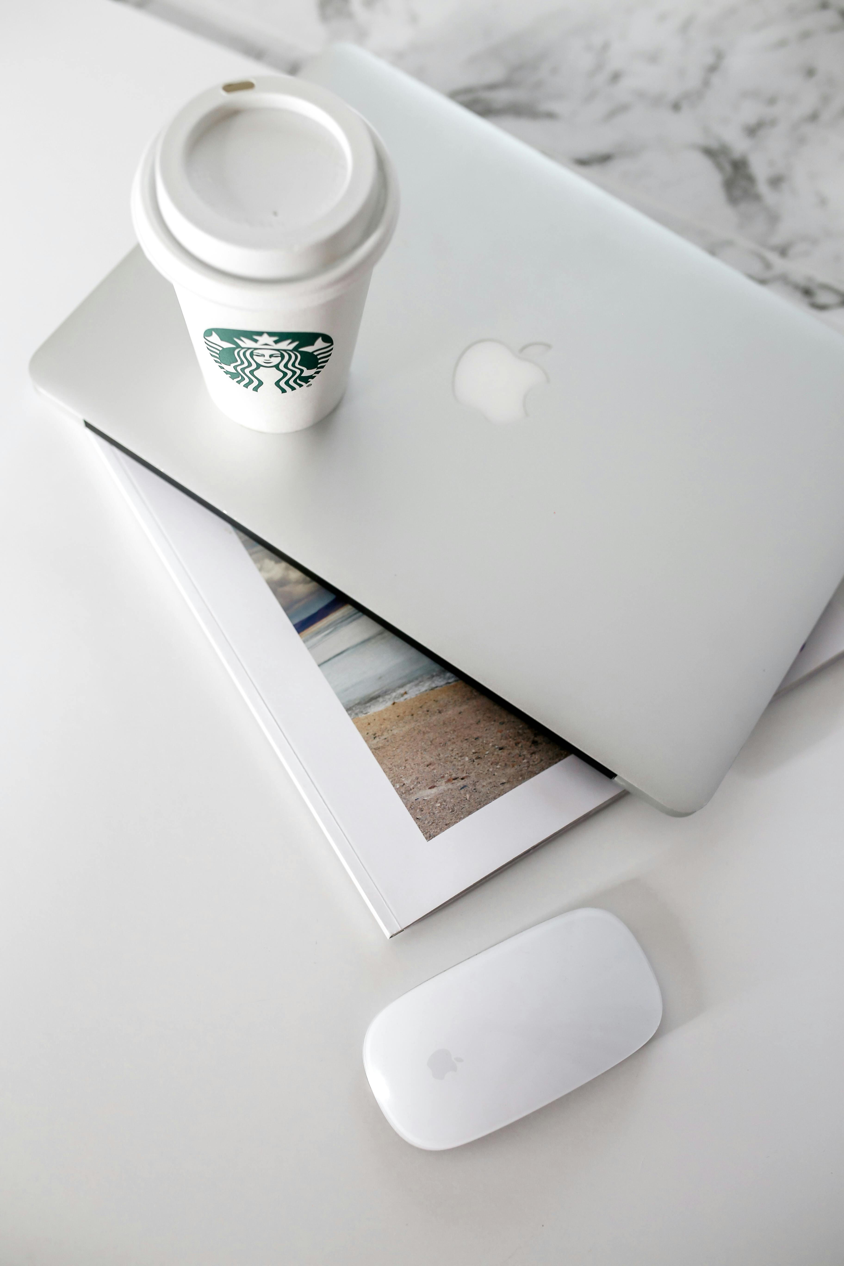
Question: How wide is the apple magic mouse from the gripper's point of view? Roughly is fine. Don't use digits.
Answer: six centimetres

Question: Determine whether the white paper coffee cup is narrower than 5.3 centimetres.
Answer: no

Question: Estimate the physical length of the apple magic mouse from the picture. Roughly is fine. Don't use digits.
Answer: twelve centimetres

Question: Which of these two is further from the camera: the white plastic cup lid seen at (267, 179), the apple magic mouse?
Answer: the apple magic mouse

